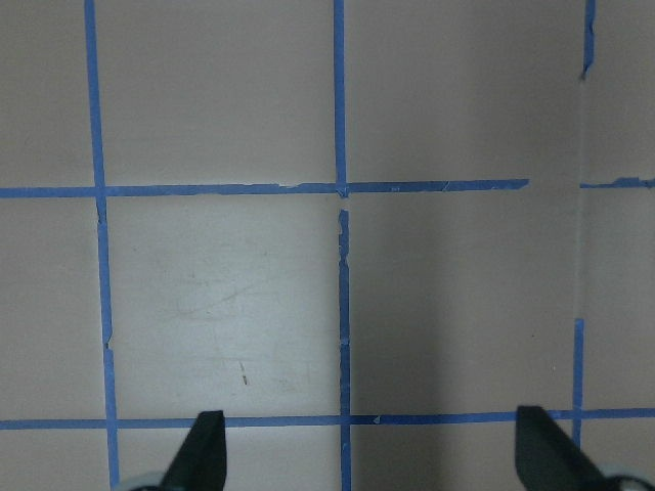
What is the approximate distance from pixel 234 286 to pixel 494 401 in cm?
29.2

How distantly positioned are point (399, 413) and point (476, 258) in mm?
178

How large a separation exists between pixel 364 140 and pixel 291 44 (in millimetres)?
116

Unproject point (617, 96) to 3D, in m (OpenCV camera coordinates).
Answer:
(0.282, -0.148, 0.465)

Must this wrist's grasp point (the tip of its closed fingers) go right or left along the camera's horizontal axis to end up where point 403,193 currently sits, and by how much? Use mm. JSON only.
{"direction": "right", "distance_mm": 60}

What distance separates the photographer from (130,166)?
0.466 metres

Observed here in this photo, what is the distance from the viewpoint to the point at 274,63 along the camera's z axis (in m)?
0.459

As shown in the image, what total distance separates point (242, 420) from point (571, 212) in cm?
39.6

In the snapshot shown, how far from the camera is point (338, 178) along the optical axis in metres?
0.469

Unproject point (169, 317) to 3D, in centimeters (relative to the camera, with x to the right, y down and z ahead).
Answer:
(-16.3, 7.1, 48.0)

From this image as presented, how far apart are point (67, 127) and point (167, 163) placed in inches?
4.05

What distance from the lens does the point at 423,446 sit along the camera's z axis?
494mm

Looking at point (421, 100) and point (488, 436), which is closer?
point (421, 100)

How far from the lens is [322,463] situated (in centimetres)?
49.5

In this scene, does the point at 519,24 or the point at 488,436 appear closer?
the point at 519,24

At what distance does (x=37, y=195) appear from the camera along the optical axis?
468 millimetres

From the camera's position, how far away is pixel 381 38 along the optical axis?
458 mm

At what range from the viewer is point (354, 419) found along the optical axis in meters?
0.490

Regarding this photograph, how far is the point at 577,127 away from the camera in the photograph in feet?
1.533

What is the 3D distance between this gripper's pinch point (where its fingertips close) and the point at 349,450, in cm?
36.7

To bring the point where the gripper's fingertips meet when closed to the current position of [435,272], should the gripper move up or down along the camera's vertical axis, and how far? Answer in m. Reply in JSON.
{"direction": "up", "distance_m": 0.032}

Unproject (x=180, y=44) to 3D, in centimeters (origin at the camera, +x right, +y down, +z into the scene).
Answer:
(-14.4, -19.6, 45.7)

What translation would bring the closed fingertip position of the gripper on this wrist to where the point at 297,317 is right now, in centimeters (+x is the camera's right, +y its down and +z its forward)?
(-4.6, 1.4, 32.1)

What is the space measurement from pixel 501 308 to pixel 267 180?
0.882 ft
